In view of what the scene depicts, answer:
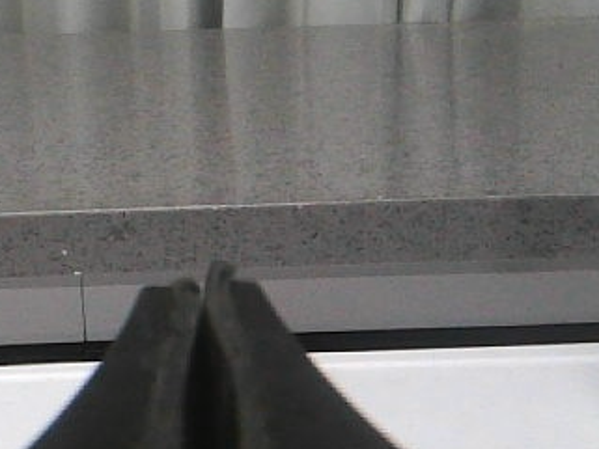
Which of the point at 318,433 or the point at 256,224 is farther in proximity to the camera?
the point at 256,224

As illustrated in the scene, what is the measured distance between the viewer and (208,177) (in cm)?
56.9

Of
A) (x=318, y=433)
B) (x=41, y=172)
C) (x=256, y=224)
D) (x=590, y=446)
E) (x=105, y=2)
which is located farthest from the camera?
(x=105, y=2)

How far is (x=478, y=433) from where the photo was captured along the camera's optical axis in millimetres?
493

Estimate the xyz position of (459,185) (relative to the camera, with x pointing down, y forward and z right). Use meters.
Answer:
(-0.024, 0.553, 0.094)

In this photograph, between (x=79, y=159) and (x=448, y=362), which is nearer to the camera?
(x=448, y=362)

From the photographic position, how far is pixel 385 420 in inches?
19.78

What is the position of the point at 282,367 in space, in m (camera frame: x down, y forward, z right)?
(0.015, 0.098, -0.002)

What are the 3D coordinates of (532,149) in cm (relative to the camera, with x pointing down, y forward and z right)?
(-5.0, 61.9, 15.1)

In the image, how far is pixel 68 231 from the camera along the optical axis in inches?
20.22

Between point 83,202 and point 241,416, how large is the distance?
1.487 ft

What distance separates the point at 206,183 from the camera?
1.827 feet

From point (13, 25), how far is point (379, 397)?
31.43 inches

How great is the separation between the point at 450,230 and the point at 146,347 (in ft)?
1.472

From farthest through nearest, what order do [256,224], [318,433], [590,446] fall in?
[256,224]
[590,446]
[318,433]

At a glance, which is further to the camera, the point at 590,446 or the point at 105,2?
the point at 105,2

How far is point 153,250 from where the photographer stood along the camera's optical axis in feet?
1.719

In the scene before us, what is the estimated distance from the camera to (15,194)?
53.8cm

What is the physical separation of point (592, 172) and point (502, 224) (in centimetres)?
7.6

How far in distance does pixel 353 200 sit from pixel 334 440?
0.449 meters

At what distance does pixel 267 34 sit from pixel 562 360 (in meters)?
0.621

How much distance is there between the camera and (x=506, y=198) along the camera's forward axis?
1.757 ft

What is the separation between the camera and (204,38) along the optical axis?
41.39 inches
